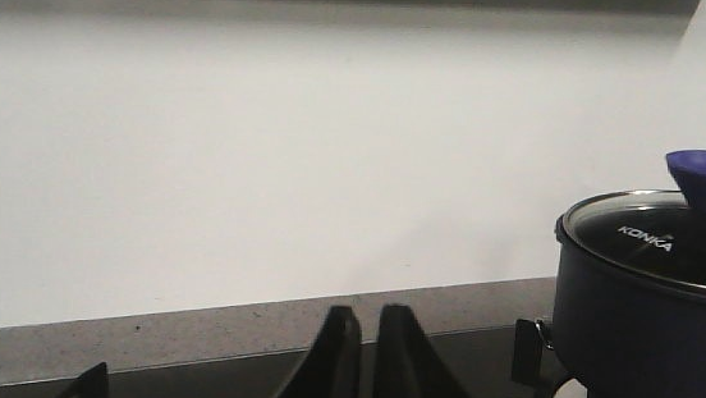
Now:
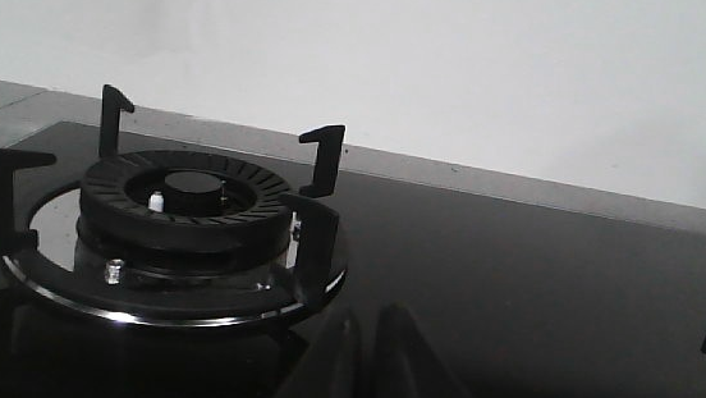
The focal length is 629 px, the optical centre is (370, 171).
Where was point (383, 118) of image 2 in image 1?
[172, 279]
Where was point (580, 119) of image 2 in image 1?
[367, 232]
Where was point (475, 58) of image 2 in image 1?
[253, 200]
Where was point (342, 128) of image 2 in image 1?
[102, 370]
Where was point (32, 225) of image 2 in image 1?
out of view
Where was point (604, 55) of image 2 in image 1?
[374, 171]
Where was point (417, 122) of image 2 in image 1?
[209, 274]
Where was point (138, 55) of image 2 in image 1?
out of view
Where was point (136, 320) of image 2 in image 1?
out of view
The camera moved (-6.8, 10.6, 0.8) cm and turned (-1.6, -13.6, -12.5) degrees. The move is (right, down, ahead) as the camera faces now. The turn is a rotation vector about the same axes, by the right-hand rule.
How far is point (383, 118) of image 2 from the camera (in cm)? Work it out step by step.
Same point in image 1: (172, 279)
Lens distortion: small
Corrected for the turn = (172, 279) rotated by (1.6, 13.6, 12.5) degrees = (311, 229)
Parallax in y = 229 - 118 = 111 px
Pixels from centre = 229 - 171 = 58 px
Depth = (focal length × move down - pixels from centre × move ahead) / parallax = (629 × 10.6 - 58 × 0.8) / 111 = (6667.4 - 46.4) / 111 = 6621 / 111 = 59.6 cm
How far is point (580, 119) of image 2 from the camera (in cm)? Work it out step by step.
Same point in image 1: (367, 232)
Lens distortion: small
Corrected for the turn = (367, 232) rotated by (1.6, 13.6, 12.5) degrees = (506, 230)
Parallax in y = 230 - 119 = 111 px
Pixels from centre = 230 - 171 = 59 px
Depth = (focal length × move down - pixels from centre × move ahead) / parallax = (629 × 10.6 - 59 × 0.8) / 111 = (6667.4 - 47.2) / 111 = 6620.2 / 111 = 59.6 cm
